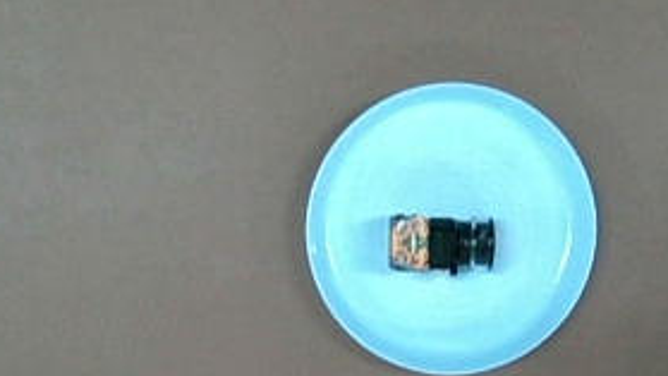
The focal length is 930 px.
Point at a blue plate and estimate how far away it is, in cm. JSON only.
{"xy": [446, 149], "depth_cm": 60.2}
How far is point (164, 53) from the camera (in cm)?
59.7
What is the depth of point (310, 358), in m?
0.619
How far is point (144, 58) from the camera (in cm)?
59.7
